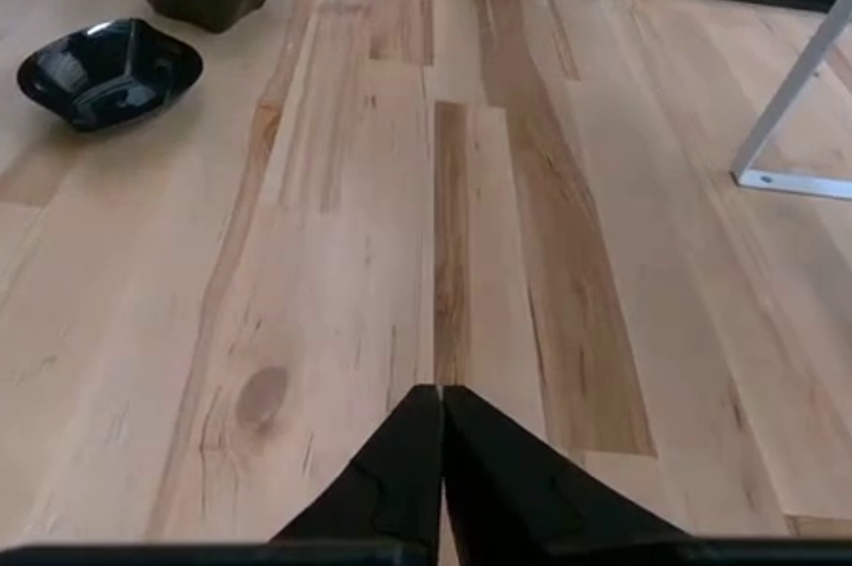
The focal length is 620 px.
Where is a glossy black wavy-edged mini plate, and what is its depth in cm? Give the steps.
Pixel: (116, 71)
Endpoints: (33, 100), (190, 47)
Size in the image = √((190 - 33)² + (100 - 47)²) = 166 px
Real size ≈ 8.7 cm
Distance = focal length · real size / size in the image = 620 · 8.7 / 166 = 32.5 cm
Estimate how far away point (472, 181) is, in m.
0.334
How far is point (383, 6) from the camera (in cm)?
45.4
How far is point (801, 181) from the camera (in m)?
0.369
